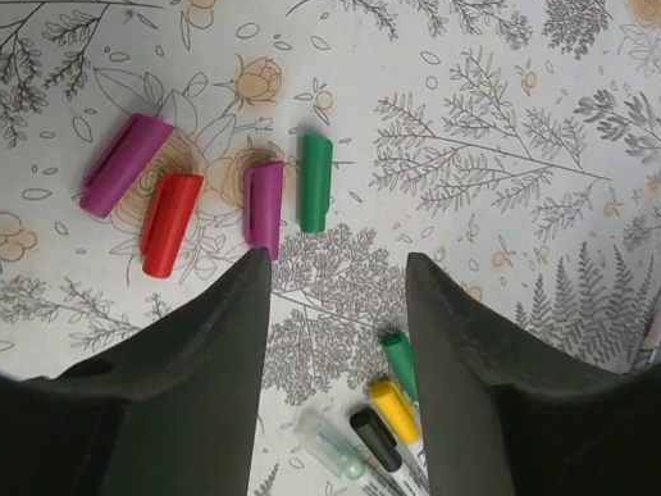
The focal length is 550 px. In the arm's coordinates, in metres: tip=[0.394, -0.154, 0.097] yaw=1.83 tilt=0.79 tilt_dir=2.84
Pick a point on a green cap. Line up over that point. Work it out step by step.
Green cap: at (314, 144)
Spot straight below the gripper: (244, 199)
Error right in the image ≈ 0.029 m
Error up in the image ≈ 0.021 m
Image right, in the arm's axes = (cos(yaw), sin(yaw)) = (cos(1.83), sin(1.83)) = (-0.256, 0.967)
Image up, in the arm's axes = (-sin(yaw), cos(yaw)) = (-0.967, -0.256)
Move = error right * image right + error up * image up = 0.029 * (-0.256, 0.967) + 0.021 * (-0.967, -0.256) = (-0.028, 0.023) m
Target = tip + move = (0.394, -0.154) + (-0.028, 0.023) = (0.366, -0.131) m
Distance to move = sqrt((-0.028)^2 + 0.023^2) = 0.036 m
Lined up before the move (within 0.02 m)? 0.036 >= 0.02, so no
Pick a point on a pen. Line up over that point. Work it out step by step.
Pen: at (368, 426)
Spot straight below the gripper: (244, 199)
Error right in the image ≈ 0.058 m
Error up in the image ≈ -0.122 m
Image right, in the arm's axes = (cos(yaw), sin(yaw)) = (cos(1.83), sin(1.83)) = (-0.256, 0.967)
Image up, in the arm's axes = (-sin(yaw), cos(yaw)) = (-0.967, -0.256)
Move = error right * image right + error up * image up = 0.058 * (-0.256, 0.967) + (-0.122) * (-0.967, -0.256) = (0.103, 0.087) m
Target = tip + move = (0.394, -0.154) + (0.103, 0.087) = (0.497, -0.067) m
Distance to move = sqrt(0.103^2 + 0.087^2) = 0.135 m
Lined up before the move (within 0.02 m)? 0.135 >= 0.02, so no
